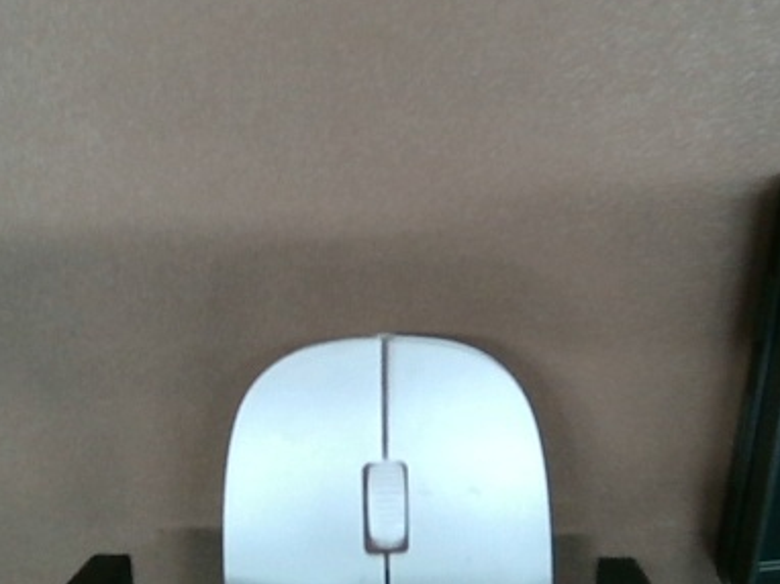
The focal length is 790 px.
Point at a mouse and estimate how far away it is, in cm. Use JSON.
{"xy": [388, 538], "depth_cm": 13.0}
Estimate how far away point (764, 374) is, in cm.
14.3
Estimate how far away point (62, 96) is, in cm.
14.2
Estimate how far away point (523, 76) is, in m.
0.140
